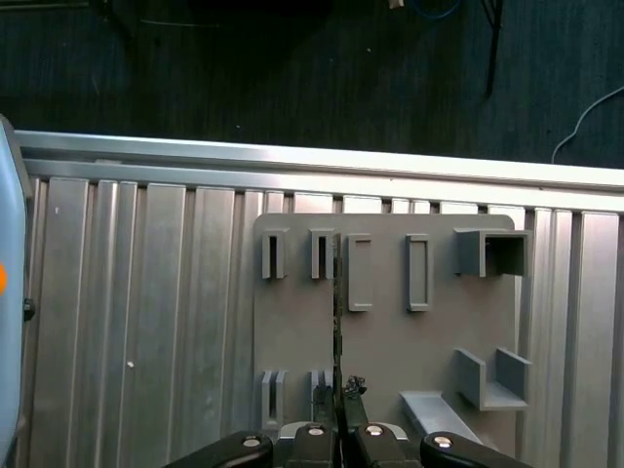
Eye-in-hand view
Camera distance of the grey tray located at (293, 331)? Use a full sentence.
The grey tray located at (293, 331) lies at roughly 304 millimetres from the camera.
Ranking the surface at (365, 184) and the surface at (520, 30) by distance from the camera, which comes out farther? Use a full sentence.
Of the surface at (365, 184) and the surface at (520, 30), the one farther from the camera is the surface at (520, 30).
Please determine whether the surface at (314, 69) is closer to the camera than the surface at (614, 376).
No
Range to the surface at (358, 24)? Use a full sentence.
The distance from the camera to the surface at (358, 24) comes out to 1143 millimetres.
Of the surface at (457, 351) and the surface at (135, 58), which has the smaller depth? Use a full sentence.
Of the surface at (457, 351) and the surface at (135, 58), nearest the camera position is the surface at (457, 351).
